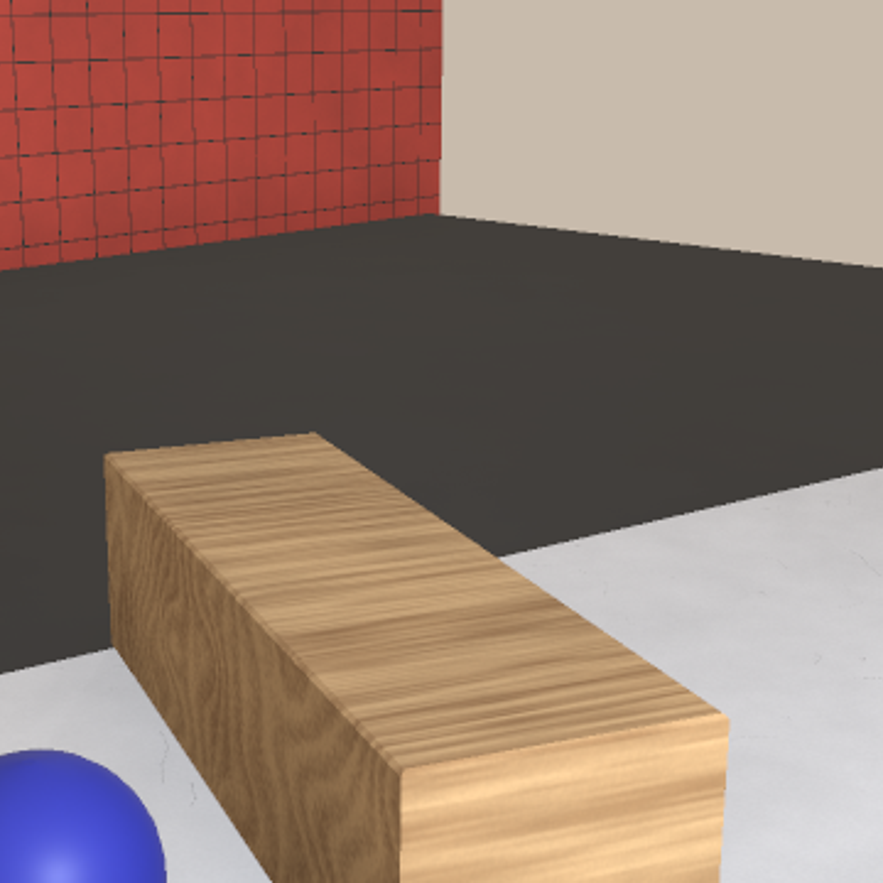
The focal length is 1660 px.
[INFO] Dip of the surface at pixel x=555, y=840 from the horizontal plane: 90°
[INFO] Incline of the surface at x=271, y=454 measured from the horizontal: 0°
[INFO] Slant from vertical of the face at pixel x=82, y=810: 54°
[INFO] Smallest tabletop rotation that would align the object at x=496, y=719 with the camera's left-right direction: 66°
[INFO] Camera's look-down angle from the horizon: 15°
